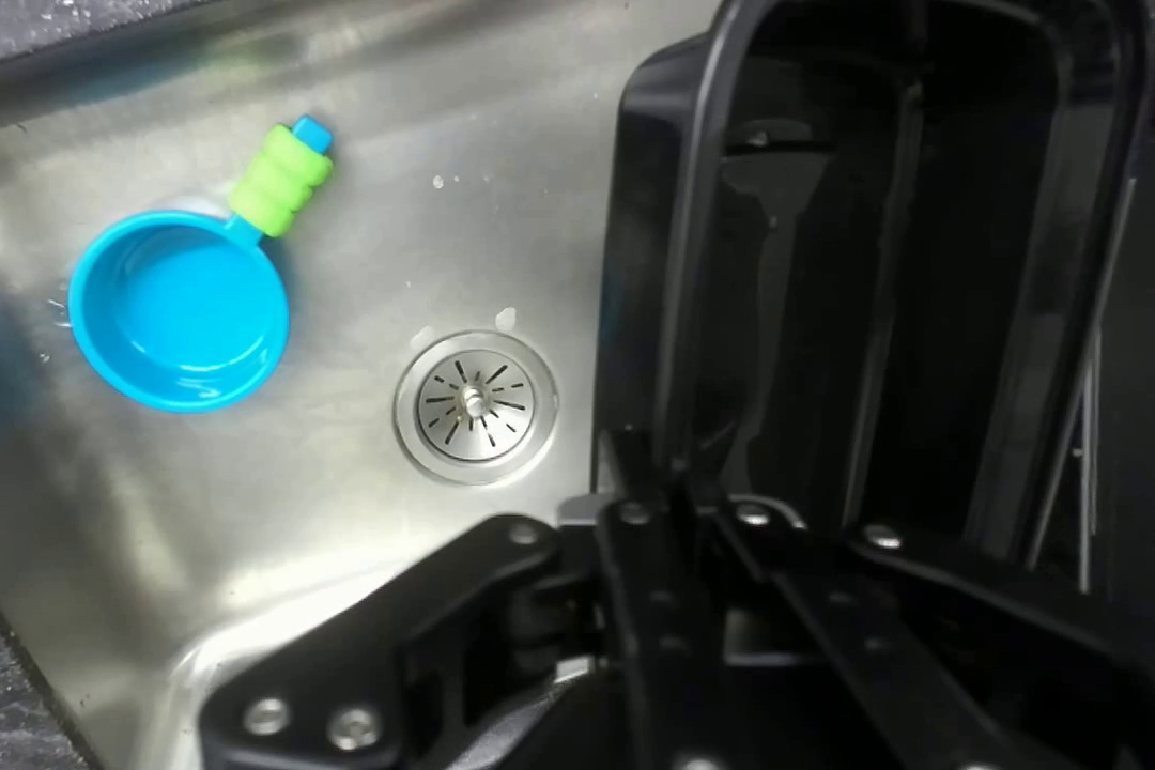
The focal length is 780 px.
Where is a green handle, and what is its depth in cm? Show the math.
Pixel: (280, 182)
Edge pixels: (249, 221), (305, 144)
Size in the image = √((305 − 249)² + (221 − 144)²) = 95 px
Actual size ≈ 5.1 cm
Depth = focal length × actual size / size in the image = 780 × 5.1 / 95 = 41.9 cm
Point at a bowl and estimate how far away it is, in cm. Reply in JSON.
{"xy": [182, 314], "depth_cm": 48.1}
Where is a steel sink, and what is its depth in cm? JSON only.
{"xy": [343, 448], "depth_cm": 54.5}
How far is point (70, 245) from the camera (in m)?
0.463
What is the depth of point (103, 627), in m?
0.494
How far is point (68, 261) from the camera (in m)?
0.466
